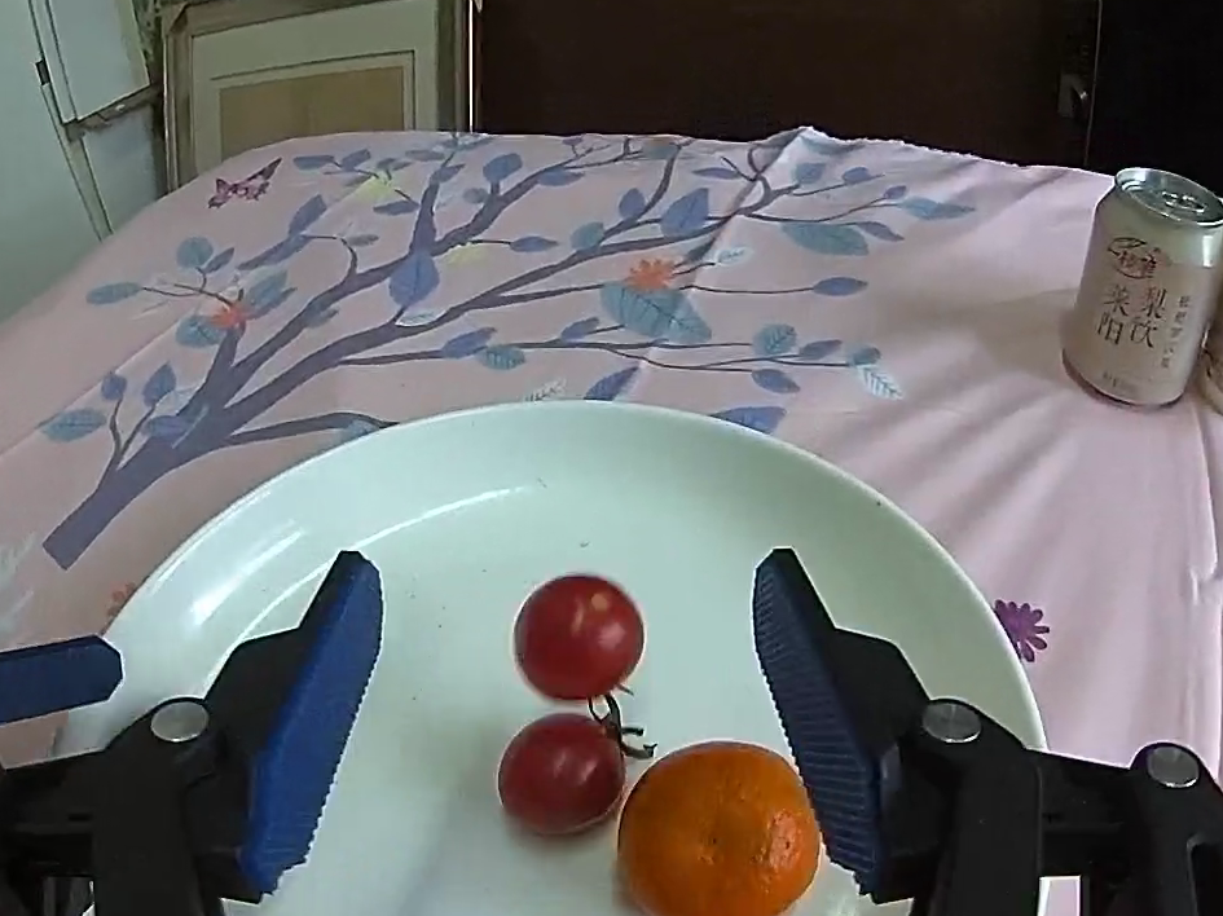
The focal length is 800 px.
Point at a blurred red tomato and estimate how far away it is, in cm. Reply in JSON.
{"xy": [577, 637], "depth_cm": 16.6}
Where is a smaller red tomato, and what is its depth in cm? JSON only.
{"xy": [562, 775], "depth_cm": 16.8}
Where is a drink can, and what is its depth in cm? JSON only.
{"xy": [1144, 303], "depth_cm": 26.0}
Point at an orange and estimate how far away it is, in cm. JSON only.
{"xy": [717, 840], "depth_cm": 13.9}
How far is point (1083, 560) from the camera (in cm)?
22.8
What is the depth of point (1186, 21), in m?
0.69
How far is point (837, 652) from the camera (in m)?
0.09
